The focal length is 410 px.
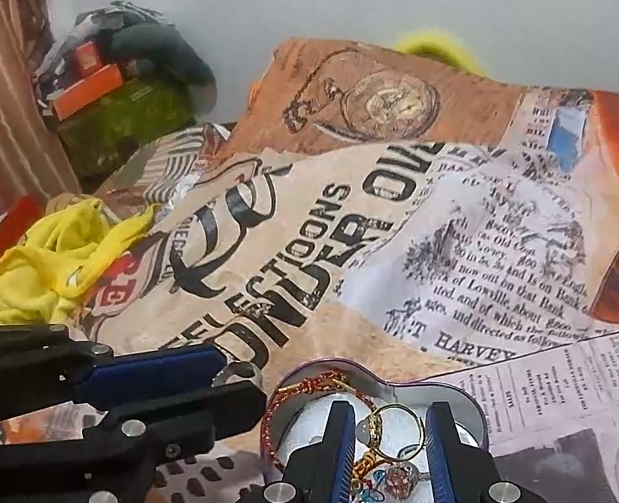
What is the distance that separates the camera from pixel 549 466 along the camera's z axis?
0.465 ft

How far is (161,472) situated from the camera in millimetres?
169

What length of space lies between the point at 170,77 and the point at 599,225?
1665mm

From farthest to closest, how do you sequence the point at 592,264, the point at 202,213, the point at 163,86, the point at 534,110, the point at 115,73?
1. the point at 163,86
2. the point at 115,73
3. the point at 534,110
4. the point at 202,213
5. the point at 592,264

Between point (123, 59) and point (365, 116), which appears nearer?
point (365, 116)

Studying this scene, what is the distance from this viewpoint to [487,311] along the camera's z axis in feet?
0.736

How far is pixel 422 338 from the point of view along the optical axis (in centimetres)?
22.6

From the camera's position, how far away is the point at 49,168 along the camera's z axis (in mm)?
1516

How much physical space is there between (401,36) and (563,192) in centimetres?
115.4

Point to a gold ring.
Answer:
(394,425)

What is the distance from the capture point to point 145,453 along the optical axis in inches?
3.61

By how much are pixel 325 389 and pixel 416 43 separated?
1300 millimetres

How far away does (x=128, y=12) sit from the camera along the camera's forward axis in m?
1.340

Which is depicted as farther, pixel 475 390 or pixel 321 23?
pixel 321 23

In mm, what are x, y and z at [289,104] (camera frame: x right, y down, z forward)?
(-35, -217, 574)

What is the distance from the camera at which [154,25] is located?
4.457 ft

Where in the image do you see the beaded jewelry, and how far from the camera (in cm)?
(397, 482), 13.9 cm

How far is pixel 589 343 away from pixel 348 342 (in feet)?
0.463

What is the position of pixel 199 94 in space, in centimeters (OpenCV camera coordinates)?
(-49.9, -69.2, 166.3)
